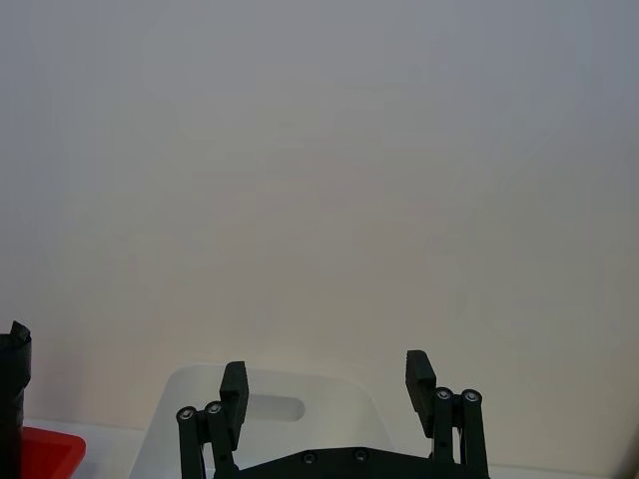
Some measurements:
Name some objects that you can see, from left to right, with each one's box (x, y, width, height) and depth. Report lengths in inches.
- red plastic tray: [22, 427, 64, 52]; 12.1 in
- white plastic cutting board: [131, 365, 261, 114]; 15.8 in

